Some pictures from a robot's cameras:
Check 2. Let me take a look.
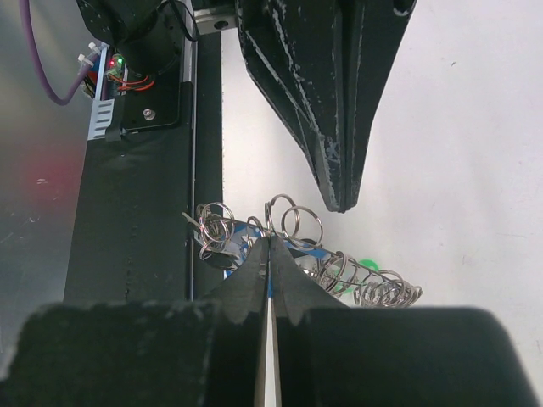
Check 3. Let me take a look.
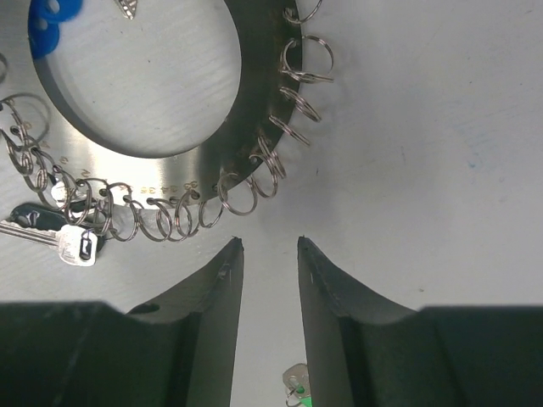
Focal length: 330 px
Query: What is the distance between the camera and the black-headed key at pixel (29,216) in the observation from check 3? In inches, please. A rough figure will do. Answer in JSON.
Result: {"result_in": 7}
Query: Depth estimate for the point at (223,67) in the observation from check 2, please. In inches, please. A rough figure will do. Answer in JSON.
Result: {"result_in": 16}
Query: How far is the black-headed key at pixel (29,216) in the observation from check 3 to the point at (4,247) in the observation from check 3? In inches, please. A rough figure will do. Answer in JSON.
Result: {"result_in": 1}
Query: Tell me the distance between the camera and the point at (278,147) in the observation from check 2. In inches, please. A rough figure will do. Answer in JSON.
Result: {"result_in": 14}
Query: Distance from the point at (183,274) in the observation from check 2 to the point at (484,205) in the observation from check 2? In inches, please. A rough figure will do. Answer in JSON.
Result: {"result_in": 12}
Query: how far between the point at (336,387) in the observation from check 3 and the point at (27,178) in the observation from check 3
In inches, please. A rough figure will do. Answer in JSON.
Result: {"result_in": 7}
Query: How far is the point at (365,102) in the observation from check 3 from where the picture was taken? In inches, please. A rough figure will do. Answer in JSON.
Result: {"result_in": 6}
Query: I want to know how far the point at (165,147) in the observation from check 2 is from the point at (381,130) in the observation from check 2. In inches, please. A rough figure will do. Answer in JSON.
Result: {"result_in": 9}
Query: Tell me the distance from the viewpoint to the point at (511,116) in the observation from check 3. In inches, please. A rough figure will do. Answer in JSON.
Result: {"result_in": 6}
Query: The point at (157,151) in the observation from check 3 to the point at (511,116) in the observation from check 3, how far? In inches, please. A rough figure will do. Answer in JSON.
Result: {"result_in": 7}
